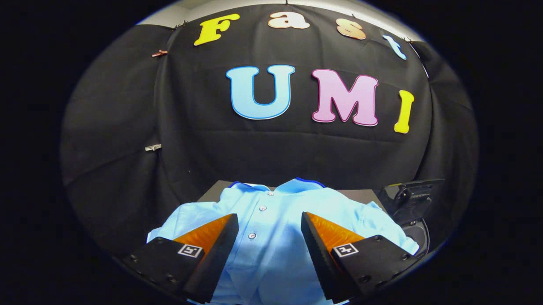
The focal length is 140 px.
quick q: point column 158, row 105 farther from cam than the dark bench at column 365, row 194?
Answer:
yes
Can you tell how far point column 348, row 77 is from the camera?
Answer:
57.2 cm
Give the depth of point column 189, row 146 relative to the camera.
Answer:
78.8 cm
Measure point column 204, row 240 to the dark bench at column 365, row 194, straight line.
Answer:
35.2 cm
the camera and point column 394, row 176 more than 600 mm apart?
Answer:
yes
